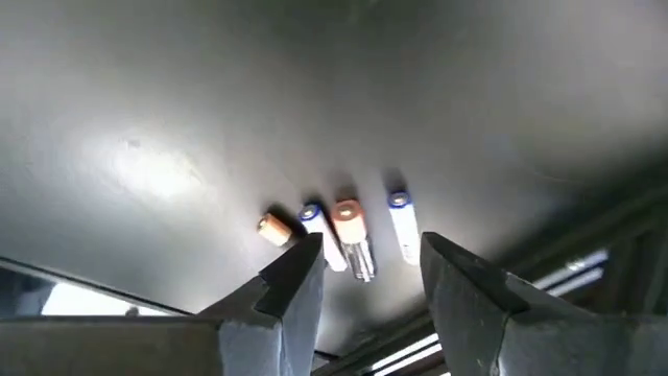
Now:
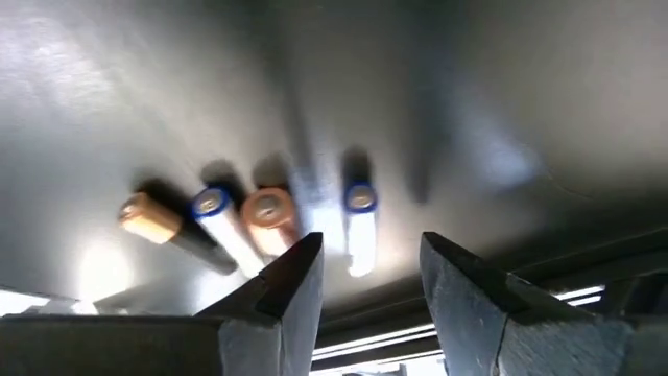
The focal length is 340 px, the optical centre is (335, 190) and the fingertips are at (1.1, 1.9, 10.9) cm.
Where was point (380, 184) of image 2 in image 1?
[412, 191]
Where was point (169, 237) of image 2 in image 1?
[284, 241]
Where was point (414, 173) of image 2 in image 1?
[432, 180]
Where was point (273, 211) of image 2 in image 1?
[349, 212]
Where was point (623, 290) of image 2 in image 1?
[623, 249]
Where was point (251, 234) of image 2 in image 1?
[334, 234]
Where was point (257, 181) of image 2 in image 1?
[336, 197]
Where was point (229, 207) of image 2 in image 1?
[320, 215]
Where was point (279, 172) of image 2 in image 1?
[349, 190]
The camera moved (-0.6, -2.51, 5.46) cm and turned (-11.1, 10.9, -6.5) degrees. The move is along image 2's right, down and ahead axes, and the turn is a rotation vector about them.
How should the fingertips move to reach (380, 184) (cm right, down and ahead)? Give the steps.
Match in image 1: (412, 191)
Lens distortion: small
Without the rotation = (412, 191) rotated by (11.1, -10.9, 6.5) degrees = (350, 130)
Shift in y = 130 - 184 = -54 px
Pixels from centre = 130 - 190 = -60 px
Depth = (focal length * move down - pixels from centre * move ahead) / shift = (340 * (-2.51) - (-60) * 5.46) / (-54) = (-853.4 - (-327.6)) / (-54) = -525.8 / (-54) = 9.7 cm
Right of the camera = (x - centre x) * depth / focal length = (380 - 335) * 9.7 / 340 = 1.3 cm
Down from the camera = (y - centre y) * depth / focal length = (184 - 190) * 9.7 / 340 = -0.2 cm
From the fingertips = (right, down, depth) - fingertips = (1.3, -0.2, 9.7) - (1.1, 1.9, 10.9) = (0.2, -2.1, -1.2) cm
Would closing now pinch that exact spot? no
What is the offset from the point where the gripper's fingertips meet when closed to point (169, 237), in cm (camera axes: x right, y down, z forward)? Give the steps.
Match in image 1: (284, 241)
Lens distortion: small
Without the rotation = (284, 241) rotated by (11.1, -10.9, 6.5) degrees = (214, 165)
Shift in y = 165 - 237 = -72 px
Pixels from centre = 165 - 190 = -25 px
Depth = (focal length * move down - pixels from centre * move ahead) / shift = (340 * (-2.51) - (-25) * 5.46) / (-72) = (-853.4 - (-136.5)) / (-72) = -716.9 / (-72) = 10.0 cm
Right of the camera = (x - centre x) * depth / focal length = (169 - 335) * 10.0 / 340 = -4.9 cm
Down from the camera = (y - centre y) * depth / focal length = (237 - 190) * 10.0 / 340 = 1.4 cm
From the fingertips = (right, down, depth) - fingertips = (-4.9, 1.4, 10.0) - (1.1, 1.9, 10.9) = (-6.0, -0.5, -0.9) cm
Would closing now pinch that exact spot? no
